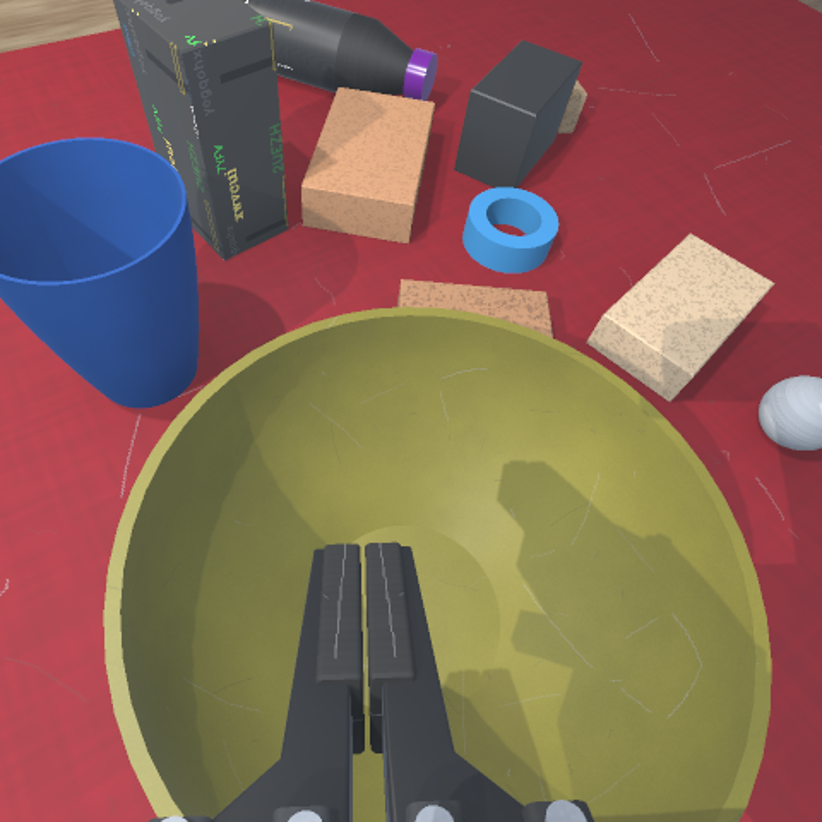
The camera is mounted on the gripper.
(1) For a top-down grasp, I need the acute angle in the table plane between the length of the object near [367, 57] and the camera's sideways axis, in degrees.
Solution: 21
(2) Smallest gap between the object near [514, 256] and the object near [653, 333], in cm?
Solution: 5.2
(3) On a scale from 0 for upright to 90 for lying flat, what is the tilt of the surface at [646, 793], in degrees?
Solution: 22
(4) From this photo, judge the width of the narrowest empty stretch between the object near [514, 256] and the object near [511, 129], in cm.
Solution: 1.8
